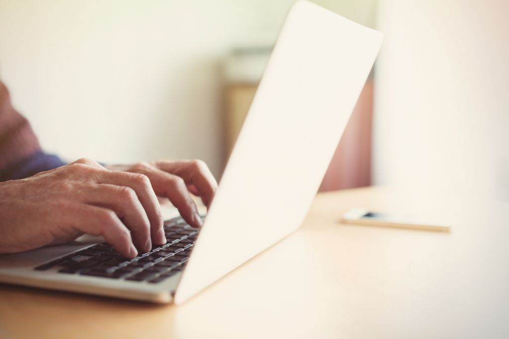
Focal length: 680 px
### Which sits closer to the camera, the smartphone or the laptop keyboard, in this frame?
The laptop keyboard.

